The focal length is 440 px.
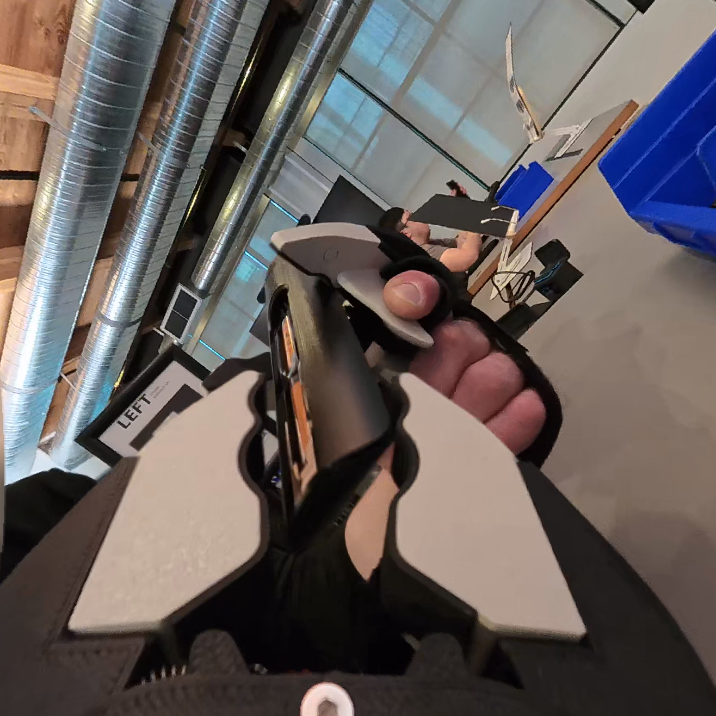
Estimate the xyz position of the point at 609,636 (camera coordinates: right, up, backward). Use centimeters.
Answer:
(3.5, -4.0, -6.0)

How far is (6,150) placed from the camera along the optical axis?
2868 millimetres

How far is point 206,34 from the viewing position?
2.98 m

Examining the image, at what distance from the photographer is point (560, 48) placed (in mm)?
4424

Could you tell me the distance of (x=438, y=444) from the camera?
9.7 centimetres

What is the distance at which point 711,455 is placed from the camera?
223 mm

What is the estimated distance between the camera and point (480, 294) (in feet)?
5.78

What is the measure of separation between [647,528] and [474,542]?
0.20m

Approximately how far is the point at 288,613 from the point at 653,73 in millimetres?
5336

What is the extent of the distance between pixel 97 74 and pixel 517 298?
2.58m

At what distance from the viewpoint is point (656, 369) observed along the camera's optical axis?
1.032 feet

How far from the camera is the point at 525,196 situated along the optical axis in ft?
6.16

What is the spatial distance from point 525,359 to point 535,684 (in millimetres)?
173

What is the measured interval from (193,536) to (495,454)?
64mm

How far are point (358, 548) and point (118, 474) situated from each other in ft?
0.88

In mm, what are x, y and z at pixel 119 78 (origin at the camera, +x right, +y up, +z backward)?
(-1334, 1519, -2550)

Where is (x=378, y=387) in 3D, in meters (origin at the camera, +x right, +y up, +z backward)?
(0.006, -0.010, -0.129)

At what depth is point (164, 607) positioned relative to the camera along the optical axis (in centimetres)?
5.8
